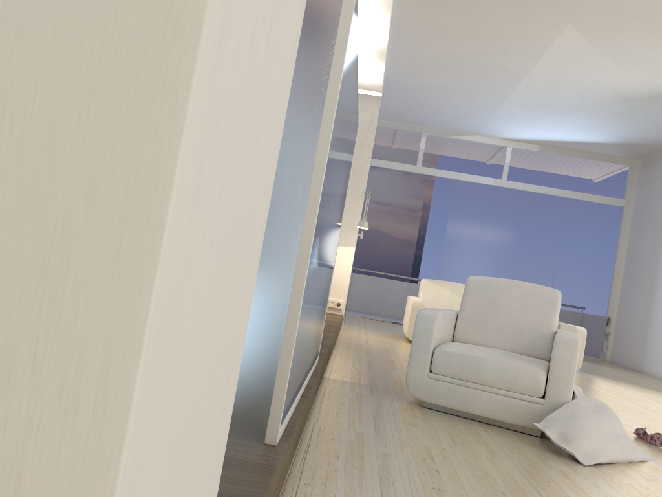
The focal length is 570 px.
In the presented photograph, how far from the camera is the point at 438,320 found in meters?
3.43

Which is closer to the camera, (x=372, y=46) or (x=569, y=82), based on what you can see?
(x=372, y=46)

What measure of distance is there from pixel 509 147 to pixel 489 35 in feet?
13.8

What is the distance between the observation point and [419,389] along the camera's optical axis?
3.39 meters

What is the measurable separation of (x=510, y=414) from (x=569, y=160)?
8.51 metres

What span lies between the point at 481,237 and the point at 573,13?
16.8 feet

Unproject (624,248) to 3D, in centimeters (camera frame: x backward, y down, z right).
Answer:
(-1009, 1, 516)

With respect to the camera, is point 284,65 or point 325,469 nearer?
point 284,65

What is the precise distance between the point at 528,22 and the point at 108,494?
6.46 meters

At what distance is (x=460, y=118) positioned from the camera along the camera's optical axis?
373 inches

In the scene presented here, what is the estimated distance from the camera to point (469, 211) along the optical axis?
1029cm

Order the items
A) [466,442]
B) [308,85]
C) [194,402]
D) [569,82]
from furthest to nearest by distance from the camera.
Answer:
[569,82]
[466,442]
[308,85]
[194,402]

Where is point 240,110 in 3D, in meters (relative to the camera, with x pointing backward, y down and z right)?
(-0.50, -0.12, -0.08)

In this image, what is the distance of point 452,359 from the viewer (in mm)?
3329

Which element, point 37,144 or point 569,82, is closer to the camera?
point 37,144

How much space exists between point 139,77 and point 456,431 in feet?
9.42

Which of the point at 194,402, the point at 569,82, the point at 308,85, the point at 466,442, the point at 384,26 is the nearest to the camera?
the point at 194,402

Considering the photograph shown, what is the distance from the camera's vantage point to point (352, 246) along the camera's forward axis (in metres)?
7.75

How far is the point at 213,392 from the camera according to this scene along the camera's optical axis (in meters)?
0.58

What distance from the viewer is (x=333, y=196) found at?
2296 mm

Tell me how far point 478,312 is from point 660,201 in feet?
22.6

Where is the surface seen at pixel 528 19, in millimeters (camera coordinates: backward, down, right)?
(-5854, -2334, 2017)

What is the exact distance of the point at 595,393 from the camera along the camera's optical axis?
5.47 metres
